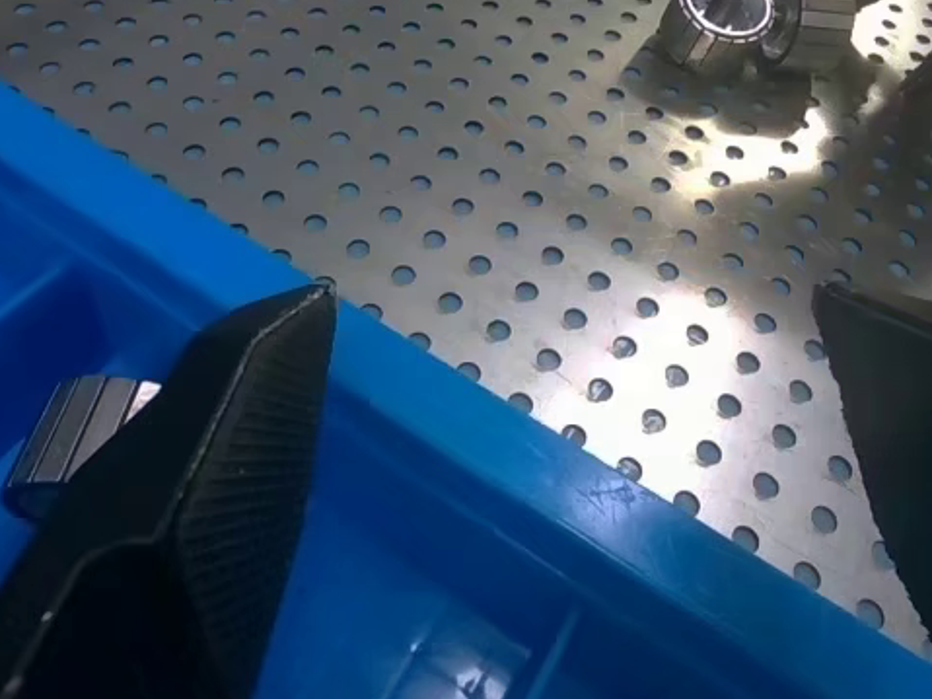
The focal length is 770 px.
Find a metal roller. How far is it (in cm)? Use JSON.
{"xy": [808, 37], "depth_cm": 26.9}
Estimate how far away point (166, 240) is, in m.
0.13
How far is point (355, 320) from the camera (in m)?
0.12
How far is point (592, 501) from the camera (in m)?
0.11
